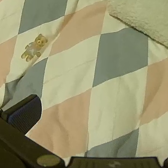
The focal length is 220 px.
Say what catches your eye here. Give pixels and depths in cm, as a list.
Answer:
- diamond-patterned quilt [14,19]: 60.2 cm
- cream fleece garment [167,13]: 49.0 cm

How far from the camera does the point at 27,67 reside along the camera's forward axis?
22.35 inches

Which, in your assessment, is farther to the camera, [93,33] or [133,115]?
[93,33]

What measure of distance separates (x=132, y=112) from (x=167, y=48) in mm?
187

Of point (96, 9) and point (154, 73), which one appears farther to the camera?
point (96, 9)

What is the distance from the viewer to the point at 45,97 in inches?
20.58

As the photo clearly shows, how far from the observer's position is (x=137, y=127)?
0.472 metres

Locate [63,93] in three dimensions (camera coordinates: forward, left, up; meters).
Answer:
(0.516, 0.048, -0.021)

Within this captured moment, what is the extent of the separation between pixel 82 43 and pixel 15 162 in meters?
0.504

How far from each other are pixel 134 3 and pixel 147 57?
139 millimetres

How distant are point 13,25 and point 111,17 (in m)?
0.281

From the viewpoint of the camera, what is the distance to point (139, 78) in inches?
19.73

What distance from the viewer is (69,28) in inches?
23.33

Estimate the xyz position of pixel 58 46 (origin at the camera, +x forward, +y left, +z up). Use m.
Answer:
(0.571, 0.067, 0.095)

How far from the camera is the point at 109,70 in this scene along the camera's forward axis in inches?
20.16

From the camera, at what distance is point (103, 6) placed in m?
0.605

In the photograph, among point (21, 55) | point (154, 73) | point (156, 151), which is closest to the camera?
point (156, 151)

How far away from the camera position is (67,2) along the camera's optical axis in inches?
24.08
